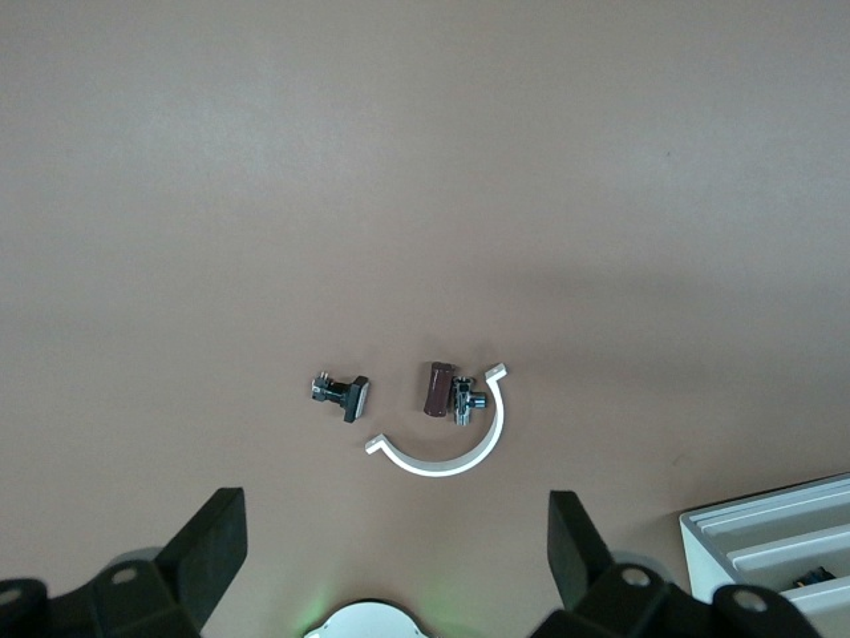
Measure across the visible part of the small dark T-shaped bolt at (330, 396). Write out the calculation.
True size ≈ 6.6 cm
Edges: (310, 394), (365, 400)
Apparent size = √((365 - 310)² + (400 - 394)²) = 55 px
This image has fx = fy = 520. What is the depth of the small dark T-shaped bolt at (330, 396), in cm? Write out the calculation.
Depth = focal length · true size / apparent size = 520 · 6.6 / 55 = 62.4 cm
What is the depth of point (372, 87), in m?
0.55
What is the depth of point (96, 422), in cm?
63.8
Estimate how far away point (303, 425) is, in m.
0.65
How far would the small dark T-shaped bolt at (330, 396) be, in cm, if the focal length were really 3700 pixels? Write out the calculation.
Depth = focal length · true size / apparent size = 3700 · 6.6 / 55 = 444.0 cm
